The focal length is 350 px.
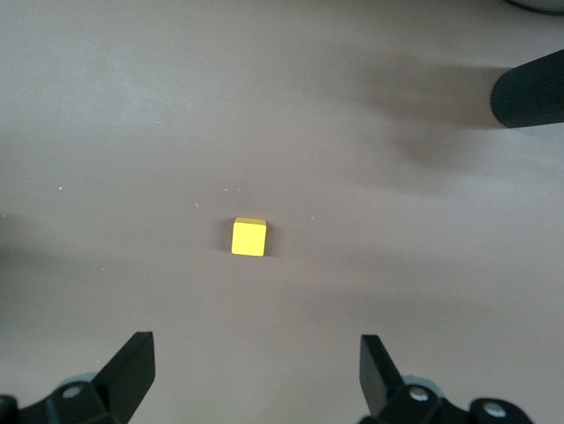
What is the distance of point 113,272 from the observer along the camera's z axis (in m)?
0.59

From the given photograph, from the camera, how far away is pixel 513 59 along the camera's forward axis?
56.7 cm

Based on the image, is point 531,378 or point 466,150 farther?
point 531,378

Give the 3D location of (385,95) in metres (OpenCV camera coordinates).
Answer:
(0.168, -0.187, 0.568)

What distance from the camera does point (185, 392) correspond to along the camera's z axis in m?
0.64

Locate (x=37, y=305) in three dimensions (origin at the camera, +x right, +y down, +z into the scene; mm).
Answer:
(-420, 160, 599)

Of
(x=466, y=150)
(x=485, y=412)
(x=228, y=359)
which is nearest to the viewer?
(x=485, y=412)

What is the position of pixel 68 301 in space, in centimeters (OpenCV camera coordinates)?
(-36.7, 15.4, 60.0)

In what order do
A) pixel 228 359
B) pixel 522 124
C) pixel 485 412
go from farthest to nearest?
pixel 228 359 > pixel 522 124 > pixel 485 412

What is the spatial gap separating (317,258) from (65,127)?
1.508 feet

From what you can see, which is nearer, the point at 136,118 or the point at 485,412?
the point at 485,412

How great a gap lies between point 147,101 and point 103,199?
17.5cm

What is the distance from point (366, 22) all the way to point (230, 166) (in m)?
0.31

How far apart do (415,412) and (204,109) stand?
21.13 inches

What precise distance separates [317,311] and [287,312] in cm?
5.3

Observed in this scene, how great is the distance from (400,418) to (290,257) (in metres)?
0.51

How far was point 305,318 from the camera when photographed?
623 mm

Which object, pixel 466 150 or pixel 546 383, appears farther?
pixel 546 383

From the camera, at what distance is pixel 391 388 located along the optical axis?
0.11m

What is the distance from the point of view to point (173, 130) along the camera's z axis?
0.56m

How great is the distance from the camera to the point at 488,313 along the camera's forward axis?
0.64 m

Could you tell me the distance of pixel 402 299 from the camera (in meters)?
0.62

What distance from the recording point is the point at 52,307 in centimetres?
60.0
